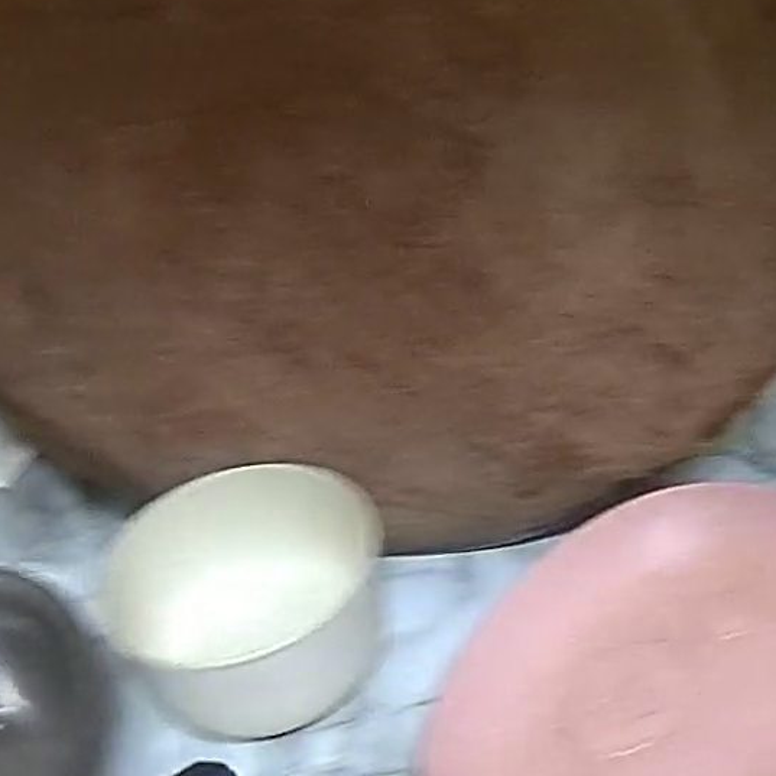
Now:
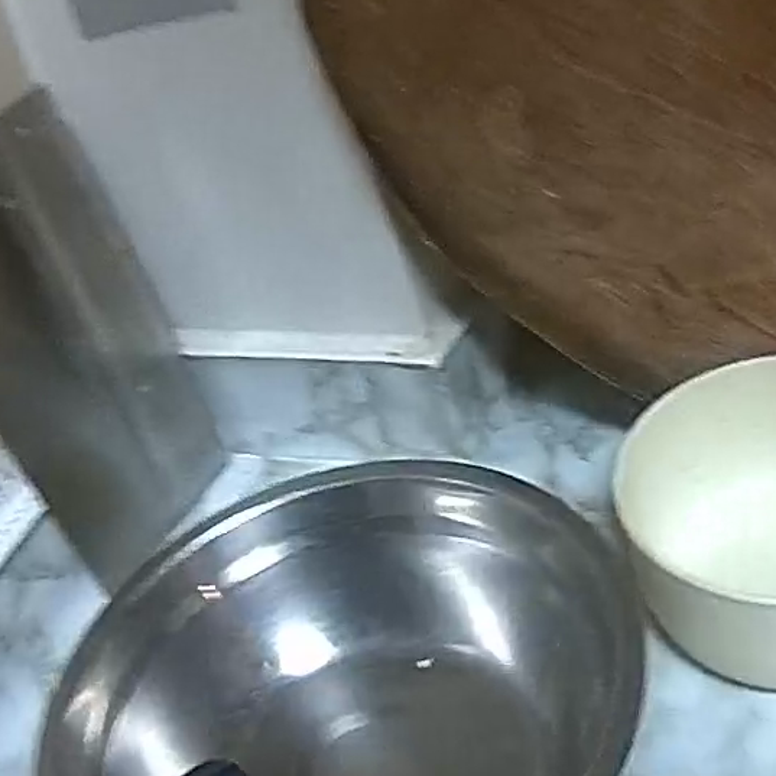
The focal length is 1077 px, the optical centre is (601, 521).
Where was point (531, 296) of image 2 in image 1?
[54, 431]
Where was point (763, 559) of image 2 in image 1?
[245, 635]
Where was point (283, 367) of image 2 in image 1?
out of view
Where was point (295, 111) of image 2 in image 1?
out of view
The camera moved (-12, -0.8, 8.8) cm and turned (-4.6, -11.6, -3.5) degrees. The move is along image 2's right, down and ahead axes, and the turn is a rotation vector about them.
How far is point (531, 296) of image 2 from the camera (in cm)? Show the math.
Same point in image 1: (54, 431)
Lens distortion: too large to triangulate
Depth ≈ 37.4 cm
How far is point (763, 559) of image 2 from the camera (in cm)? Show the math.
Same point in image 1: (245, 635)
Lens distortion: too large to triangulate
Depth ≈ 38.3 cm
